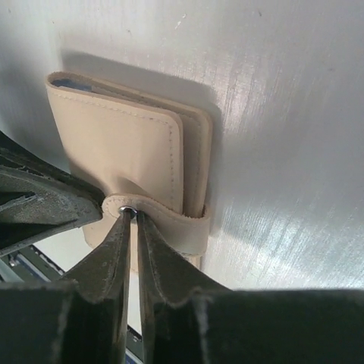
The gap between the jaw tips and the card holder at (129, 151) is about 3.4cm.
